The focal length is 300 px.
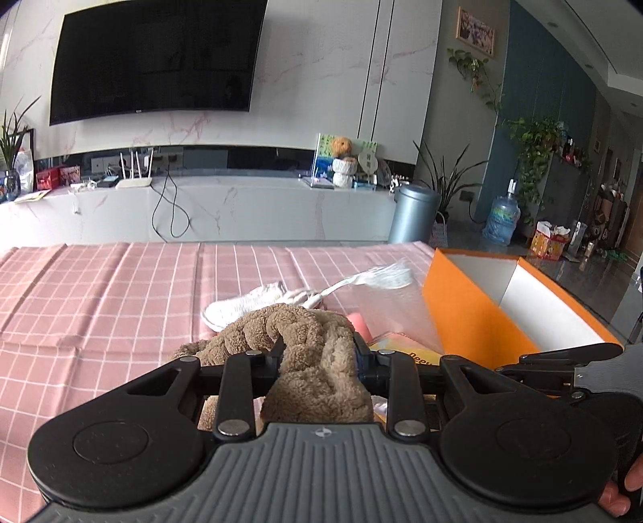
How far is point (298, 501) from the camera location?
0.043 metres

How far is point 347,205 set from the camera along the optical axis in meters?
1.665

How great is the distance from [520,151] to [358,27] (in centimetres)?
179.9

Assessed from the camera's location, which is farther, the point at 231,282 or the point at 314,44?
the point at 314,44

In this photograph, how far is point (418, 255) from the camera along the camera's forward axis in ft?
2.282

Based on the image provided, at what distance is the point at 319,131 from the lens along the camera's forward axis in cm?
163.5

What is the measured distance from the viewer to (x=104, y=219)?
122.6 centimetres

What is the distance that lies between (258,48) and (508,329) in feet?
5.585

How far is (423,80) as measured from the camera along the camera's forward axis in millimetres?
1644

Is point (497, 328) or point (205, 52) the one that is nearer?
point (497, 328)

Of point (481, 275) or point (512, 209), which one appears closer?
point (481, 275)

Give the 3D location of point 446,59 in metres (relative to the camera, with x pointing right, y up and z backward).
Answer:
(0.866, 1.483, -1.626)

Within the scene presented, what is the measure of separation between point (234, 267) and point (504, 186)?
263.4 cm

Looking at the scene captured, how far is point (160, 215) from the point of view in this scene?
133.8cm

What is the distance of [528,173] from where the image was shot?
2167 mm

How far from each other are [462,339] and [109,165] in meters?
1.790

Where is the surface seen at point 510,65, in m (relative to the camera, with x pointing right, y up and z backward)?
(1.567, 1.710, -1.737)
